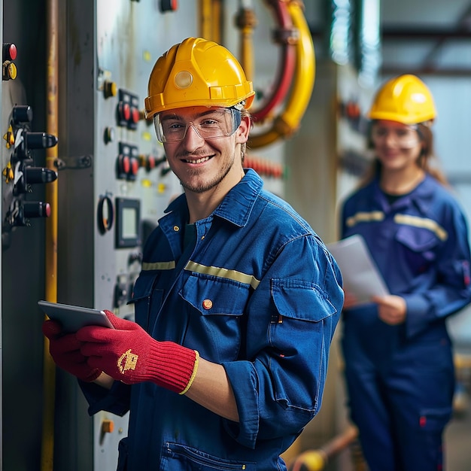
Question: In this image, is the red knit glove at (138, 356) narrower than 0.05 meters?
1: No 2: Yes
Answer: 1

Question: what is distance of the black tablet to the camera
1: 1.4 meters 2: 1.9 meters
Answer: 2

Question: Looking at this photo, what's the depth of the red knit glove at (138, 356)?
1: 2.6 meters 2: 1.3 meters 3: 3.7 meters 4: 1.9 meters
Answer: 4

